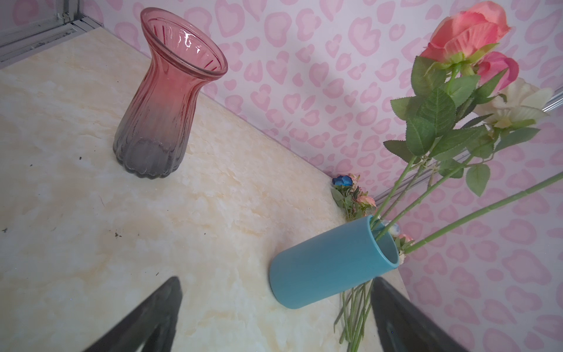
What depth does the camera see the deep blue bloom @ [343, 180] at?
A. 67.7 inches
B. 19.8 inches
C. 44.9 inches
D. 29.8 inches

D

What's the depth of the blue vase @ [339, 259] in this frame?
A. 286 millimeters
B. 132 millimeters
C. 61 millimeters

A

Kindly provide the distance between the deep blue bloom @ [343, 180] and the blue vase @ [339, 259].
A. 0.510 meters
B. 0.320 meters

A

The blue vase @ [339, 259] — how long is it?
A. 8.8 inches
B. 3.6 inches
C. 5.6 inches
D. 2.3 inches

A

